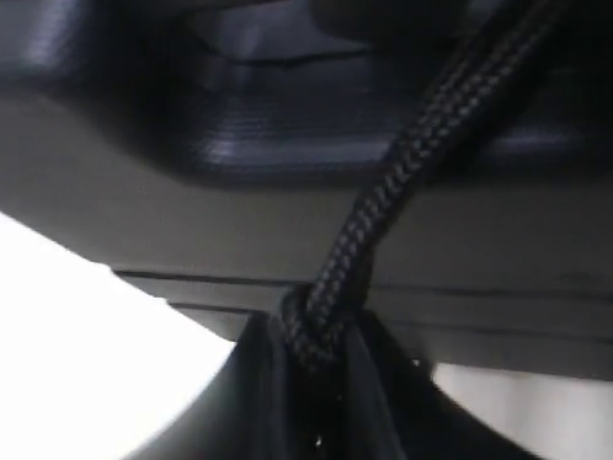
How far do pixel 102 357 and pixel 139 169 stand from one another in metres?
0.262

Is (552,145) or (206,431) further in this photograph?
(552,145)

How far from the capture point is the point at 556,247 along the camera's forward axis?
0.487ft

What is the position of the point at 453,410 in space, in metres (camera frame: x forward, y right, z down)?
(0.083, 0.020, 0.025)

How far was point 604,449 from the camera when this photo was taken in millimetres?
246

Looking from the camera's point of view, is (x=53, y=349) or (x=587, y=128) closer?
(x=587, y=128)

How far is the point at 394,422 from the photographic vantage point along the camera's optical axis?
3.05 inches

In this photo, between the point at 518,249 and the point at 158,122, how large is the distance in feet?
0.310

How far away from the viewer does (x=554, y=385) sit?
26.2 centimetres

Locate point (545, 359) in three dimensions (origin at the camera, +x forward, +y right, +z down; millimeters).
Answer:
(245, 96, 52)

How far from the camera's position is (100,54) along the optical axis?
0.129 metres

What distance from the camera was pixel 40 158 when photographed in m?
0.157

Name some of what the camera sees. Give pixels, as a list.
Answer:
- black cord (405, 161)

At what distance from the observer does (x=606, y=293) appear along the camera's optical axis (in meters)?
0.170

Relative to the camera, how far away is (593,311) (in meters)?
0.184

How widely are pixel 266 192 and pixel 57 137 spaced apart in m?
0.050

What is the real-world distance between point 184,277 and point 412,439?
17.4 cm

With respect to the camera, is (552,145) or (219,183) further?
(219,183)
